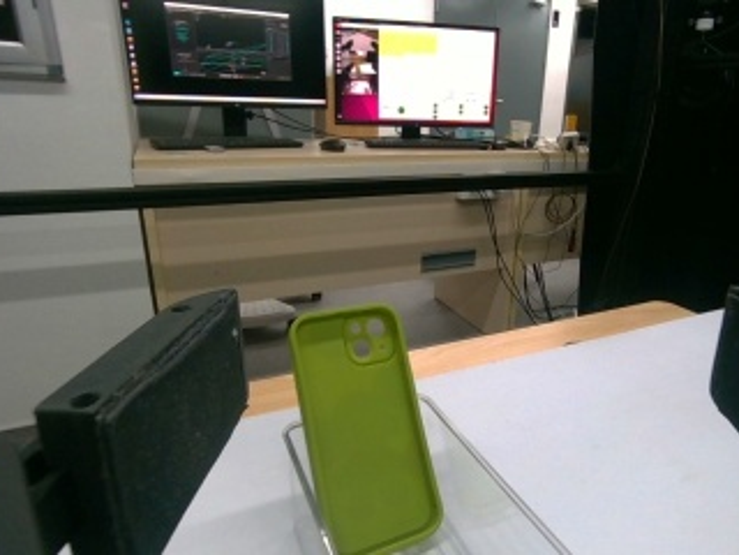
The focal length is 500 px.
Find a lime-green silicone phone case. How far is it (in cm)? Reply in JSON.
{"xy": [377, 491], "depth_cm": 31.3}
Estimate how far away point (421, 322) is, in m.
2.182
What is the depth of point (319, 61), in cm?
172.5
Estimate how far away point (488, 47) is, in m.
1.850
